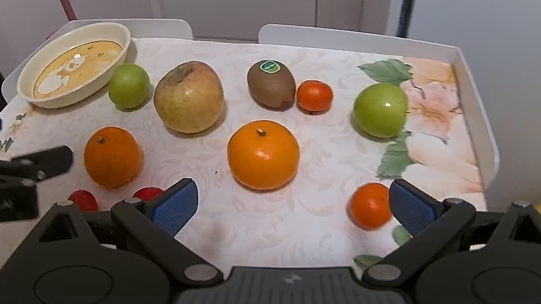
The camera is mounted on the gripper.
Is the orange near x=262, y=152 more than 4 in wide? No.
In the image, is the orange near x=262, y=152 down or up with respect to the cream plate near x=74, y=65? Down.
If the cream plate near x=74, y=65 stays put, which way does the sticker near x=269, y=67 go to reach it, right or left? Left.
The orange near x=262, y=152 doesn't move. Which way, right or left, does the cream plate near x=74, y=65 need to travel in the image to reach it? Right.
